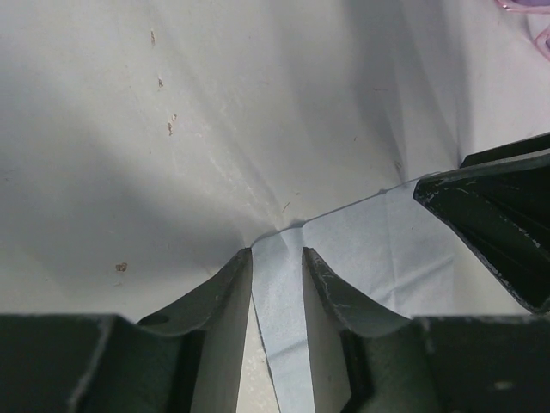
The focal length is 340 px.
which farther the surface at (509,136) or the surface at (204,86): The surface at (509,136)
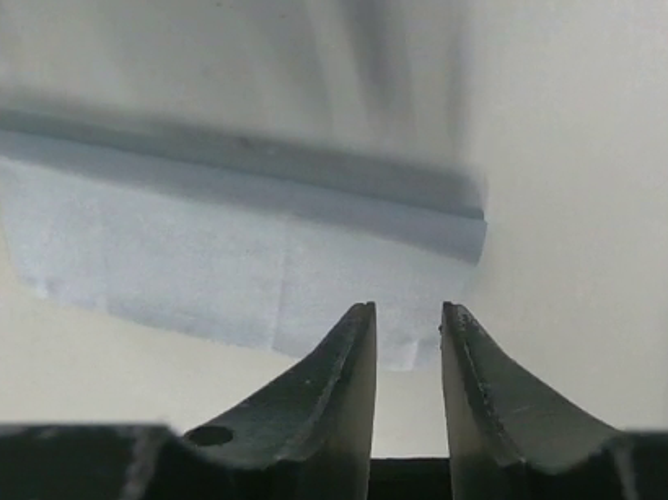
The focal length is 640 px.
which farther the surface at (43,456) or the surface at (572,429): The surface at (572,429)
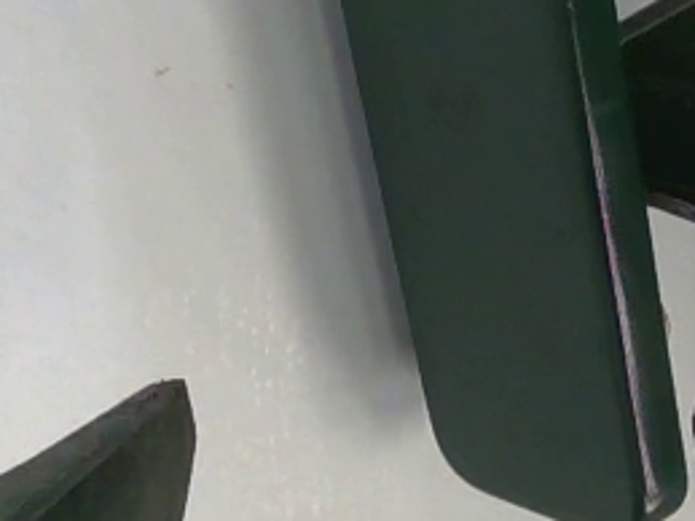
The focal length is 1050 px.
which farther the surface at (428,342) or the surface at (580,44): The surface at (428,342)
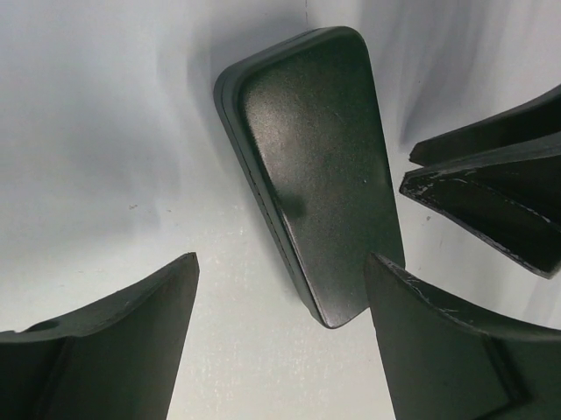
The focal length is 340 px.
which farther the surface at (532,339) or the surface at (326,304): The surface at (326,304)
